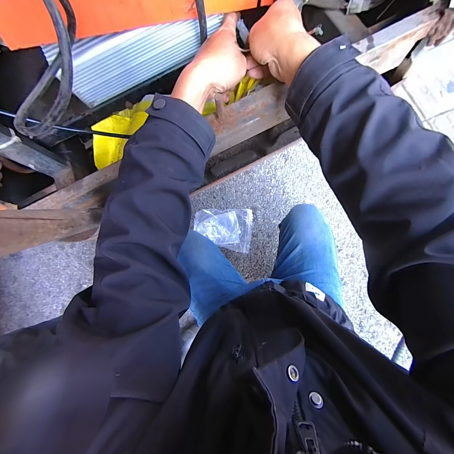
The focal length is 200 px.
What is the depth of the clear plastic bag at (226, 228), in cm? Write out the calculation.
Edges: (193, 229), (252, 229)
Actual size ≈ 25.7 cm
Size in pixels = 252 - 193 = 59 px
Distance = focal length * actual size / size in pixels = 200 * 25.7 / 59 = 87.1 cm
